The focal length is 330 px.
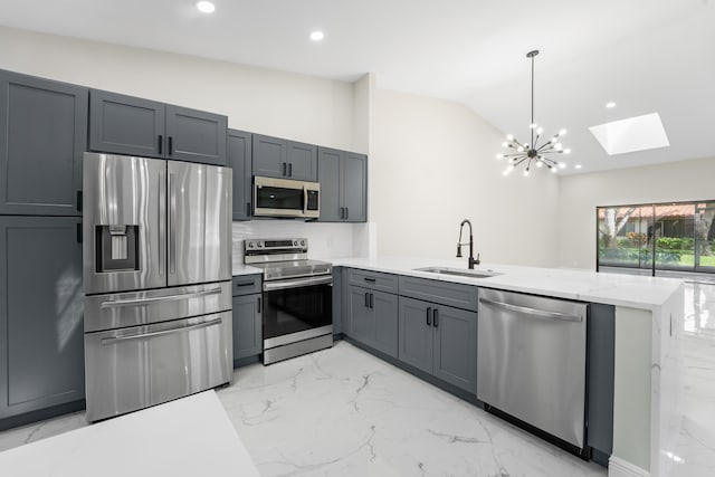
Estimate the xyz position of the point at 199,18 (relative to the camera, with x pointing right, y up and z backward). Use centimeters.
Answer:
(-137, 190, -289)

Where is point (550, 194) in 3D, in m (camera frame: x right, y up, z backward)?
(4.88, 1.10, -8.48)

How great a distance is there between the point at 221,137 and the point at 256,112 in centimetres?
117

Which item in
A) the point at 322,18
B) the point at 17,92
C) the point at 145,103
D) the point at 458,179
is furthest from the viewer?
the point at 458,179

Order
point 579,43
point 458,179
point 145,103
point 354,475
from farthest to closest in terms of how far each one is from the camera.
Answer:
point 458,179 > point 579,43 > point 145,103 > point 354,475

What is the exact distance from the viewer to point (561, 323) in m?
1.92

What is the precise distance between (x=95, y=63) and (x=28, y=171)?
4.78 feet

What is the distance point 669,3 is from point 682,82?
2.05 m

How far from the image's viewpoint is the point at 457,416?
7.69ft

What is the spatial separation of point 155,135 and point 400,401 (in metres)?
2.75

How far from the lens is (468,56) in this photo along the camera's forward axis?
4.01 m

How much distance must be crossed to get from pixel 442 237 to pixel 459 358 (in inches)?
129

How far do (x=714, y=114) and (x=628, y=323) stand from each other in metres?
6.28

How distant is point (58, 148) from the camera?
2238mm

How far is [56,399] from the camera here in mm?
2277

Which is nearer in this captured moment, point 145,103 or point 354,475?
point 354,475

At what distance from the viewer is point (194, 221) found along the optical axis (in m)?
2.56

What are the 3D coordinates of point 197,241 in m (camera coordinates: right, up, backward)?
(-1.23, -0.03, -2.57)

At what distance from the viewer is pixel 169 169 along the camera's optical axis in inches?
96.1

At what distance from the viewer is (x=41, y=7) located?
8.42 feet

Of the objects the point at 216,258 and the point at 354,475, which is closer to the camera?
the point at 354,475

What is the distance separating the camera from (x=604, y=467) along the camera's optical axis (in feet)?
6.03
